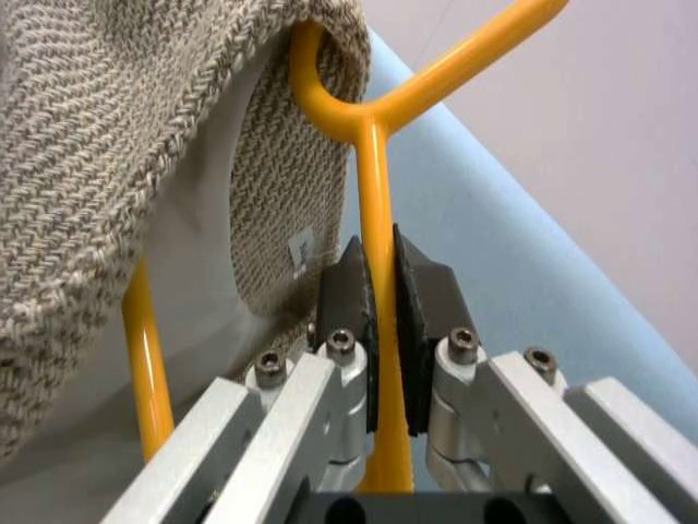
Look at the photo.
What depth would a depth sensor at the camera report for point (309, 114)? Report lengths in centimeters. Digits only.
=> 14.0
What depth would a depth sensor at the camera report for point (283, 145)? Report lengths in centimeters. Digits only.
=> 15.6
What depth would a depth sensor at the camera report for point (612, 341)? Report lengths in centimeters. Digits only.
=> 44.0
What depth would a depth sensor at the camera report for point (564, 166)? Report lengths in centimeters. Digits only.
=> 56.6
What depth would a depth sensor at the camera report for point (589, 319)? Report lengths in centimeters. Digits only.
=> 44.8
